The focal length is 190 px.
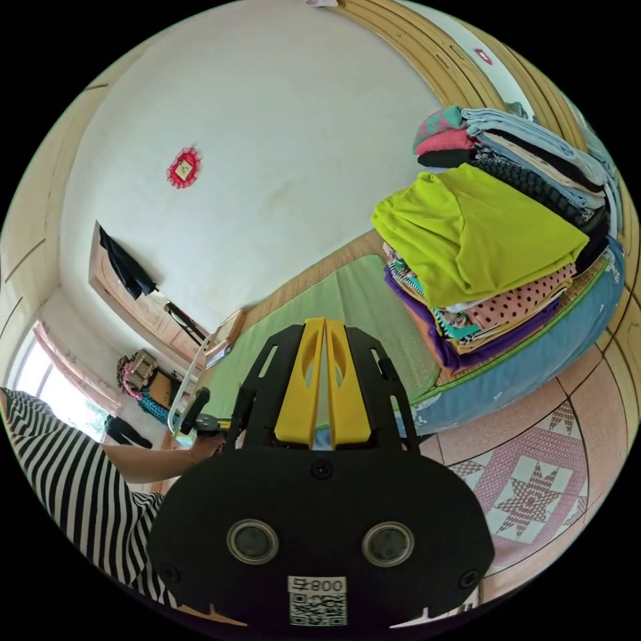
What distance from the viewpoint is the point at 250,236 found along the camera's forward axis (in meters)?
1.31

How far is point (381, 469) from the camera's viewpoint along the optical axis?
1.76 inches

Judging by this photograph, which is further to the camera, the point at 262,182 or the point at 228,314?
the point at 228,314

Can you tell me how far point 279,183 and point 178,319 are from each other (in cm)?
193.7

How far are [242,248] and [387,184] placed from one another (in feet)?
3.90

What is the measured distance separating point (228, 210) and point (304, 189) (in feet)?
1.94

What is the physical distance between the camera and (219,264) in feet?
4.84

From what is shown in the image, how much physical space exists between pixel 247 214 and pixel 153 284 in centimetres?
140.7

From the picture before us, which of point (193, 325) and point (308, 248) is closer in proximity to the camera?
point (308, 248)

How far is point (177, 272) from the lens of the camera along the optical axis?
4.959ft

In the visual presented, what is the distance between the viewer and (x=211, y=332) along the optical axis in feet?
6.89

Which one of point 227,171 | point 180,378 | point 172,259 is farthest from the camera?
point 180,378

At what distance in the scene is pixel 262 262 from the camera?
1468mm

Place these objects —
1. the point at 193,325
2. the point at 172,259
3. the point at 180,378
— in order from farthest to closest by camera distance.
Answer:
1. the point at 180,378
2. the point at 193,325
3. the point at 172,259

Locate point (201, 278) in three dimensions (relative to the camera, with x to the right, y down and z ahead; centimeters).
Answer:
(-112.8, -47.9, 157.0)

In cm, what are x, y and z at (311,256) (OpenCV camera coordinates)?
(-5.3, -56.9, 142.6)

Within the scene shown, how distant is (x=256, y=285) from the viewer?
5.351 ft

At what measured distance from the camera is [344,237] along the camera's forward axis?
4.274 feet

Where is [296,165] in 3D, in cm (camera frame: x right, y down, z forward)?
(-13.9, -104.7, 94.4)

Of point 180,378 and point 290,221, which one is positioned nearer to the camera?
point 290,221

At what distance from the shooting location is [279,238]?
1324 mm

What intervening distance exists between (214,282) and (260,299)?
0.49 metres

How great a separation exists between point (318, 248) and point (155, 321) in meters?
2.71
